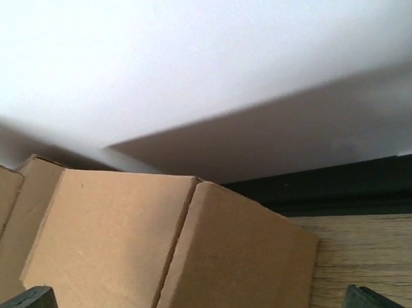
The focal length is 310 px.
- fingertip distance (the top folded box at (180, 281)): 0.4 in
